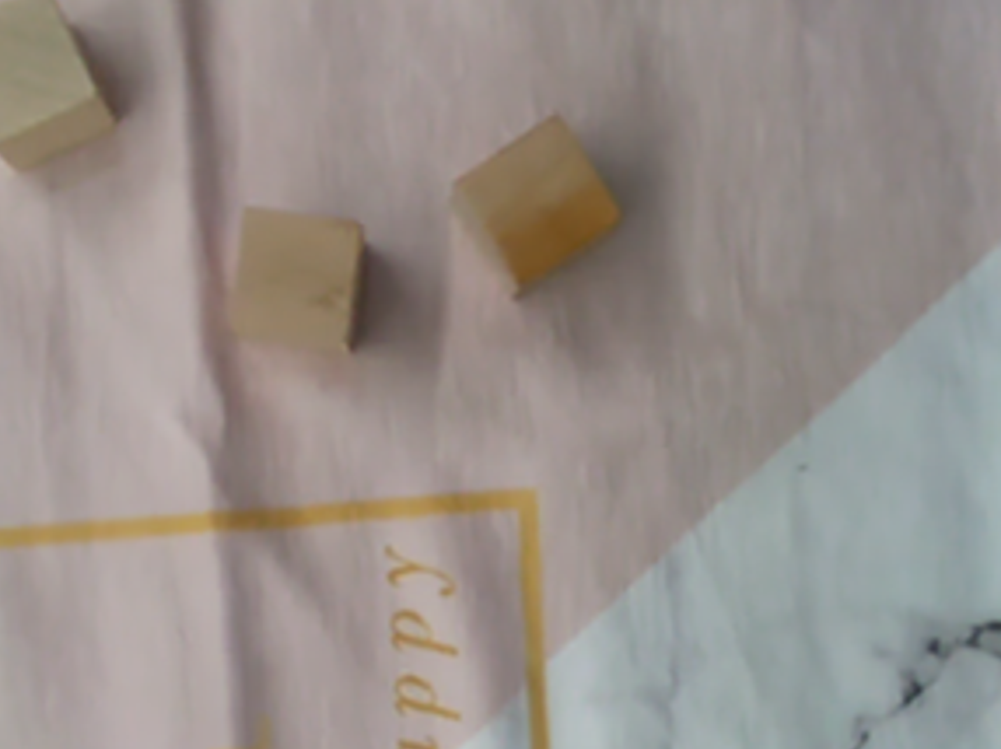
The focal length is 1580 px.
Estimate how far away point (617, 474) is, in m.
0.423
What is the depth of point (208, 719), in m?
0.421
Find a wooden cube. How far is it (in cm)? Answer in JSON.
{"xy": [530, 201], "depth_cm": 39.6}
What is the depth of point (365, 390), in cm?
42.2
